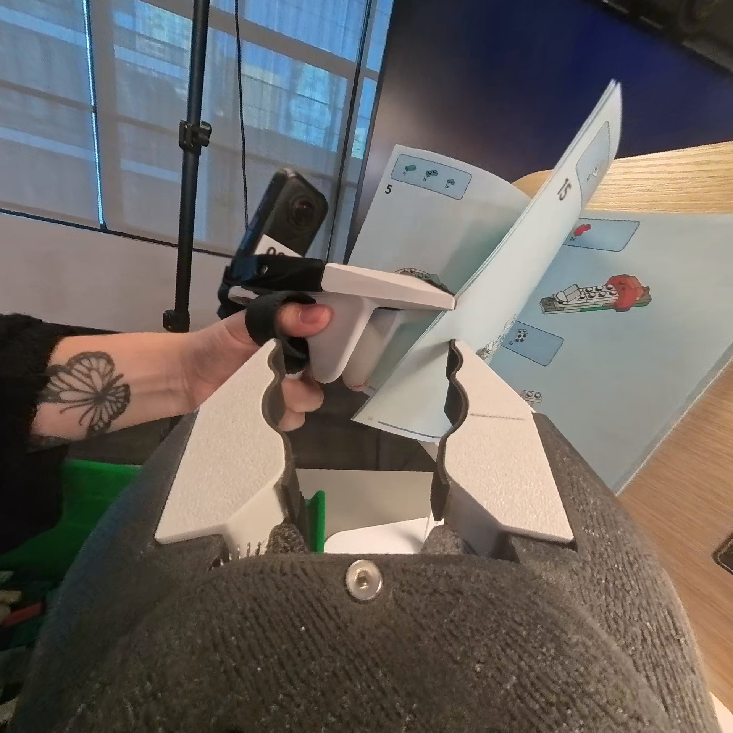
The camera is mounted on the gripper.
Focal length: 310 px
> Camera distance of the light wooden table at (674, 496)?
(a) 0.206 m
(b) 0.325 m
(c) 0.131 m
c
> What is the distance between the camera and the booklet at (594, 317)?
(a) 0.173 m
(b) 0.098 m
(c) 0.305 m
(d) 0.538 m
a
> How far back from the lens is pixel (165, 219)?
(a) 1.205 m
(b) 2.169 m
b
